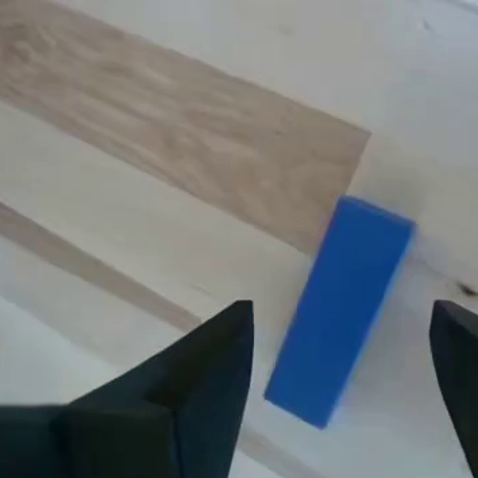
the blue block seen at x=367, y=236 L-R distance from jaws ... Right by 0.8 centimetres.
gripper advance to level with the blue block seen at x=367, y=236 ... 2.7 centimetres.
